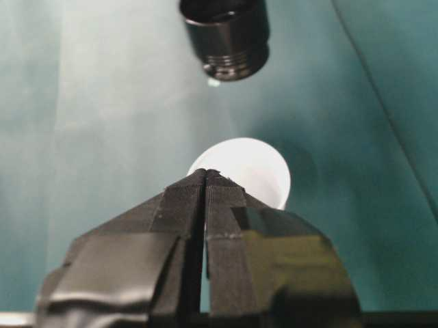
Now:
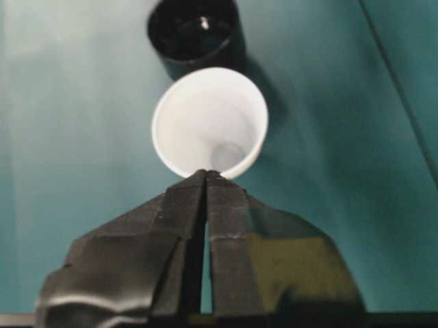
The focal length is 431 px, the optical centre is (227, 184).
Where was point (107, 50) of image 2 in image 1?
[145, 126]
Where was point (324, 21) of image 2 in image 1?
[342, 108]
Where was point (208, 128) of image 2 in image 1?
hidden
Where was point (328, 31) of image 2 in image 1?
[345, 116]
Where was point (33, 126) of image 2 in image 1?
[71, 188]
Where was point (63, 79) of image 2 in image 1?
[103, 149]
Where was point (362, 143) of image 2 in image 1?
[378, 214]
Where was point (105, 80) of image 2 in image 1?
[141, 152]
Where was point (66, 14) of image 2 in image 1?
[113, 95]
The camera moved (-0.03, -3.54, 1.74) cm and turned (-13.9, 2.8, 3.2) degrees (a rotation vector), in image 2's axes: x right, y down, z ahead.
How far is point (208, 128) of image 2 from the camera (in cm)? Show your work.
Same point in image 1: hidden, so can't triangulate
Depth by eye ~ 34.2 cm
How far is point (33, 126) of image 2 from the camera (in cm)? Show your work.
Same point in image 1: (71, 188)
Lens distortion: small
Corrected for the turn = (71, 188) rotated by (13.9, -2.8, -3.2) degrees = (40, 91)
Disparity in y = 91 - 126 = -35 px
Pixels from centre = 91 - 184 = -93 px
Depth = (focal length * move down - pixels from centre * move ahead) / disparity = (431 * (-3.54) - (-93) * 1.74) / (-35) = (-1525.74 - (-161.82)) / (-35) = -1363.92 / (-35) = 39.0 cm
